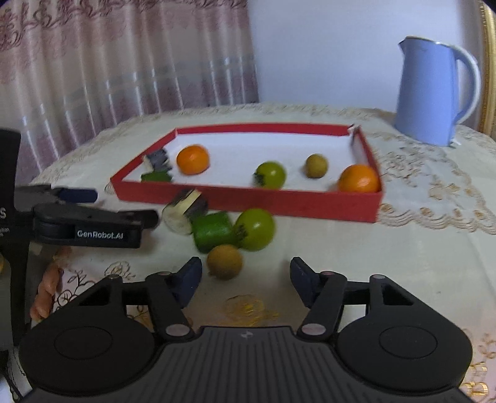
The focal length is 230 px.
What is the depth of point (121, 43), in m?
0.688
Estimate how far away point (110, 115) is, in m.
0.836
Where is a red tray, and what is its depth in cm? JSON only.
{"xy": [333, 205], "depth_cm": 19.6}
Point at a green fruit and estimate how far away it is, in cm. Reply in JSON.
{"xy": [255, 225], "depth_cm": 17.5}
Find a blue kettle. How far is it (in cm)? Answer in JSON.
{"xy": [427, 112], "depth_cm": 33.0}
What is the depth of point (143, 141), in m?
0.484
